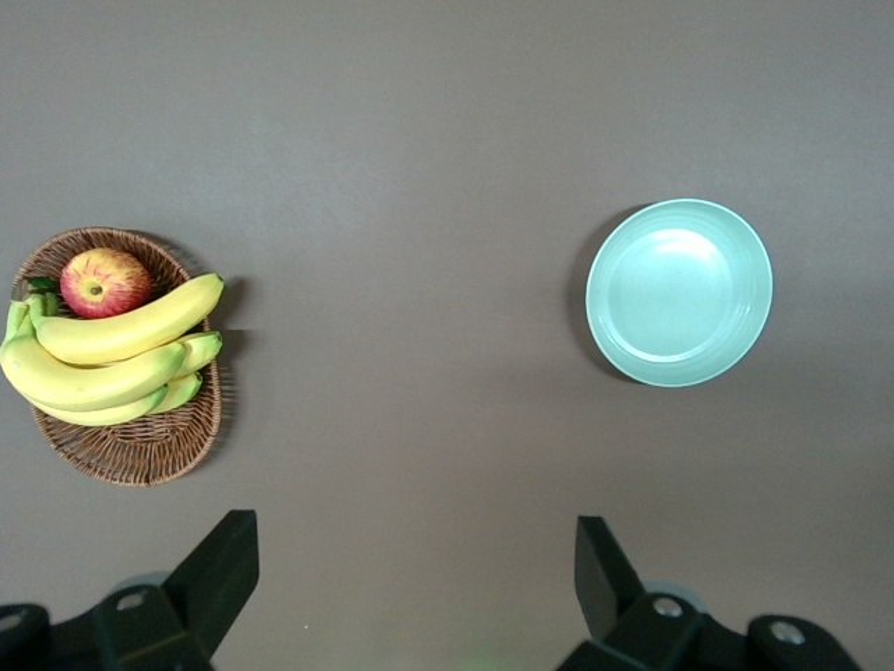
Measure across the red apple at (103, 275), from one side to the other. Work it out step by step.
True size: about 6.6 cm
Opposite edges: (95, 248), (115, 314)
Apparent size = sqrt((115 - 95)^2 + (314 - 248)^2) = 69 px
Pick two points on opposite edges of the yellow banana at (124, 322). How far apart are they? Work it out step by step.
True size: about 15.5 cm
Opposite edges: (37, 334), (208, 312)
Apparent size = sqrt((208 - 37)^2 + (334 - 312)^2) = 172 px
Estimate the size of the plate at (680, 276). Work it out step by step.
True size: about 19.8 cm
Opposite edges: (678, 199), (678, 386)
Apparent size = 386 - 199 = 187 px
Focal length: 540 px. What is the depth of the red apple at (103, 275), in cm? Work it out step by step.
Distance = focal length * true size / apparent size = 540 * 6.6 / 69 = 51.7 cm
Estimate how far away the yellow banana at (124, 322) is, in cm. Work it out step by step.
Distance = focal length * true size / apparent size = 540 * 15.5 / 172 = 48.7 cm
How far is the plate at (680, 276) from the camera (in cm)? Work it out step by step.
Distance = focal length * true size / apparent size = 540 * 19.8 / 187 = 57.2 cm
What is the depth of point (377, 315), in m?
0.591
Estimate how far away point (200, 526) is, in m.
0.638
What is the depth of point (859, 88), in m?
0.552
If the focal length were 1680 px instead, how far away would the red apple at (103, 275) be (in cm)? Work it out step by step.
Distance = focal length * true size / apparent size = 1680 * 6.6 / 69 = 160.7 cm
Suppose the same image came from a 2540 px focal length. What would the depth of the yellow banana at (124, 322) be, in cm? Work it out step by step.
Distance = focal length * true size / apparent size = 2540 * 15.5 / 172 = 228.9 cm
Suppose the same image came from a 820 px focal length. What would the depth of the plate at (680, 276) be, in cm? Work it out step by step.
Distance = focal length * true size / apparent size = 820 * 19.8 / 187 = 86.8 cm
